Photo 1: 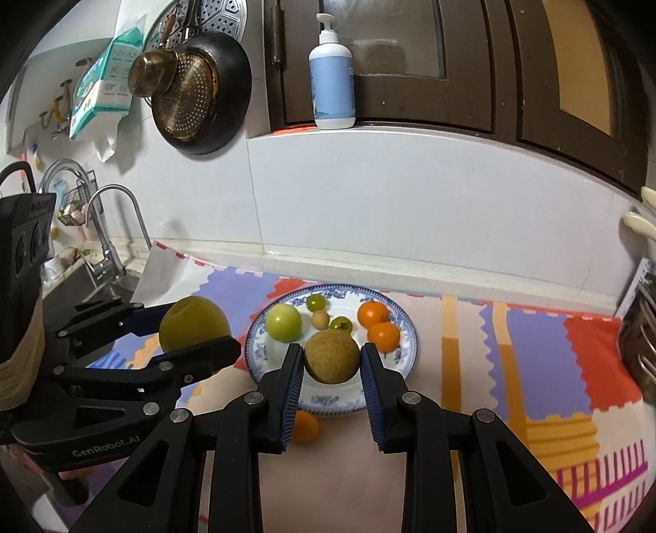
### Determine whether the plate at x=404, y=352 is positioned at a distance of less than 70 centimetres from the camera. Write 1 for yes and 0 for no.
1

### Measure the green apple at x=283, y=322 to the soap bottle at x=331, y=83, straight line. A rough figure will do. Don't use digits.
thirty-two centimetres

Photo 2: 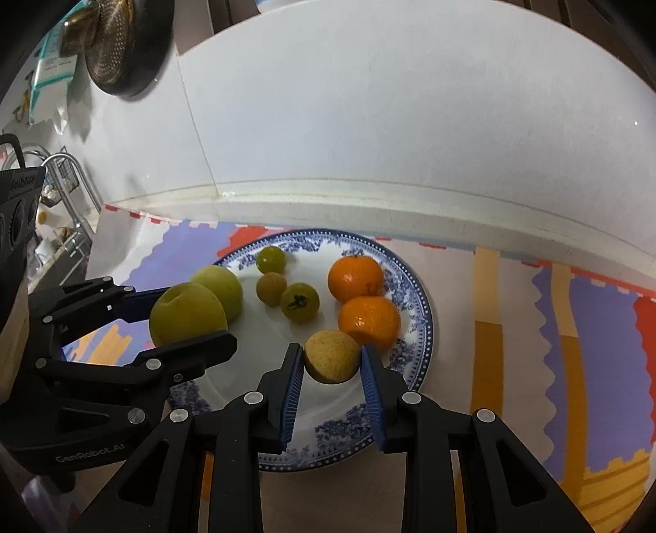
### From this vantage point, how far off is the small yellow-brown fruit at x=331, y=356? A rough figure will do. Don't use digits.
eleven centimetres

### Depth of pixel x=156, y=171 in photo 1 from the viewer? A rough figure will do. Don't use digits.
forty-one centimetres

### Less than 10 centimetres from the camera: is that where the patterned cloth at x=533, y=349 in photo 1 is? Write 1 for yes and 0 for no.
0

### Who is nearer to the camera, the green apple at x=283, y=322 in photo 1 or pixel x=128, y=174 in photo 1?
the green apple at x=283, y=322 in photo 1

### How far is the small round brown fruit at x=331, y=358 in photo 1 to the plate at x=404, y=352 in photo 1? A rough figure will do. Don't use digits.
twenty-one centimetres

